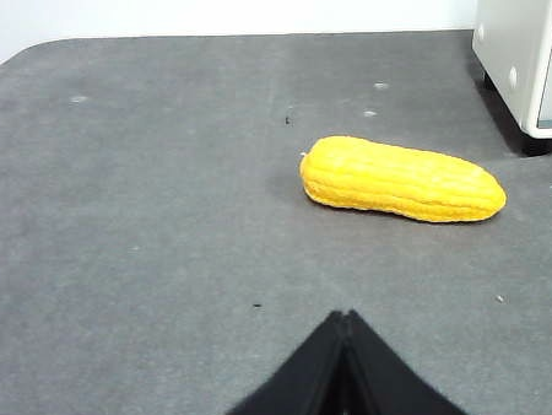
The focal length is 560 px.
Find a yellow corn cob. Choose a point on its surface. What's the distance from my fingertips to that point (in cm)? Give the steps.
Where the fingertips would meet: at (347, 350), depth ≈ 12.3 cm
Yellow corn cob: at (348, 172), depth ≈ 35.8 cm
Forward = object depth - fingertip depth = 35.8 - 12.3 = 23.5 cm
Right of the fingertips ≈ 0.3 cm
Down from the fingertips ≈ -5.8 cm
Straight-line distance = √(forward² + right² + down²) = √(23.5² + 0.3² + (-5.8)²) = 24.2 cm
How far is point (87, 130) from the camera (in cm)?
49.3
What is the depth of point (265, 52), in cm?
66.8
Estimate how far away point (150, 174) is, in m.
0.425
